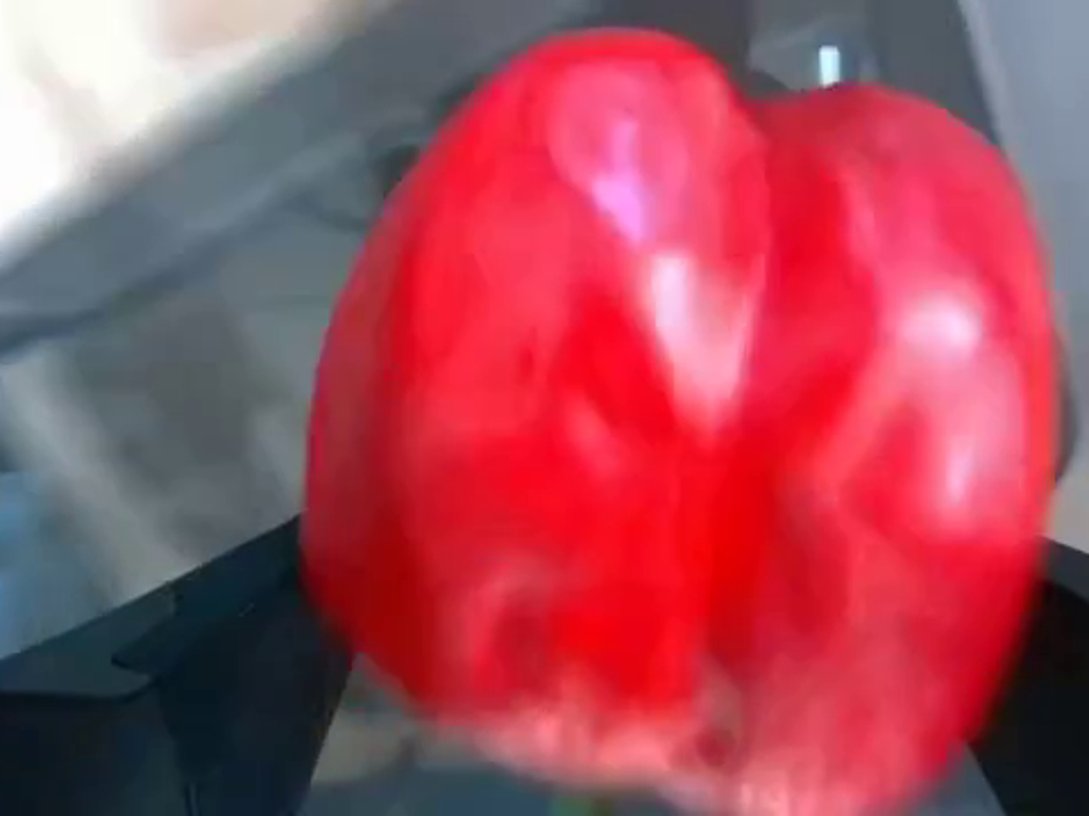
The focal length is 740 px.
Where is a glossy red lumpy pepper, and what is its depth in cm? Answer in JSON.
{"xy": [686, 418], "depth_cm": 6.6}
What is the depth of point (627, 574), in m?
0.069
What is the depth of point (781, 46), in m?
0.119
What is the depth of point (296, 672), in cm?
8.1
